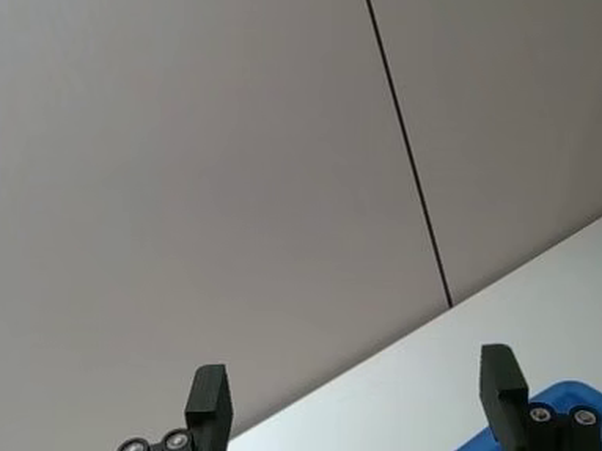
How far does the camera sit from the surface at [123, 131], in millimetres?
447 millimetres.
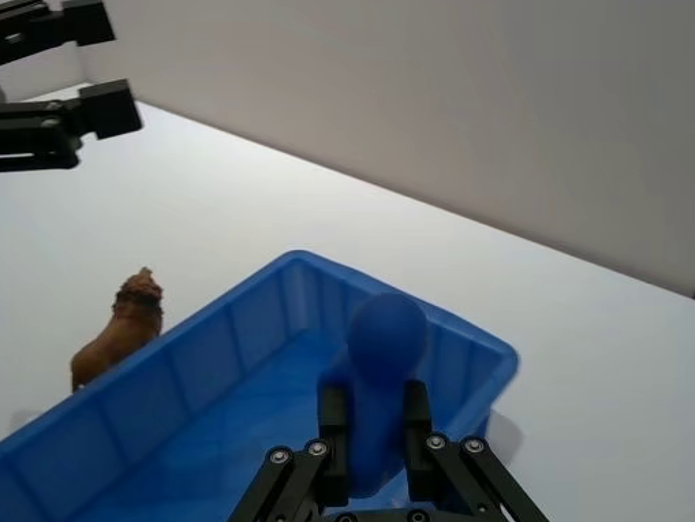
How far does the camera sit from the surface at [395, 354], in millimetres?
157 millimetres.
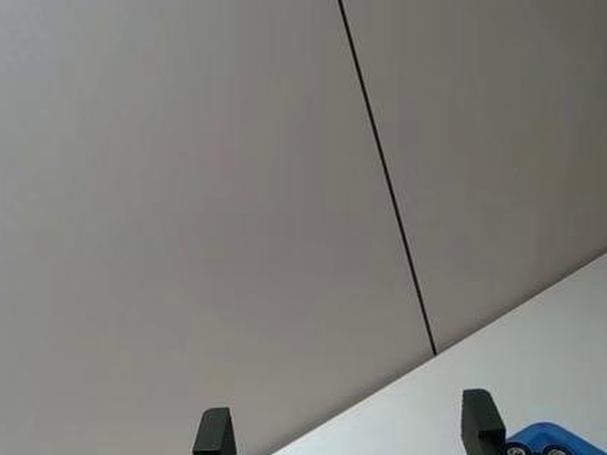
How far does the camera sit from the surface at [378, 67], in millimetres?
524 millimetres.
